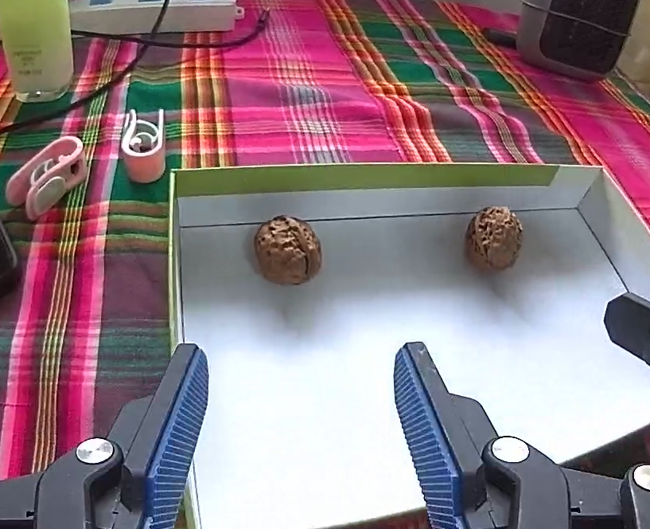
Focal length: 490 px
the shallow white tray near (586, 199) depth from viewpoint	268 millimetres.
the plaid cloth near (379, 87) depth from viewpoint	330 millimetres.
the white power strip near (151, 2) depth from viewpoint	328 millimetres.
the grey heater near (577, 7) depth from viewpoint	358 millimetres.
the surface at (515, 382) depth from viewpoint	198 millimetres.
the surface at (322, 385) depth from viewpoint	185 millimetres.
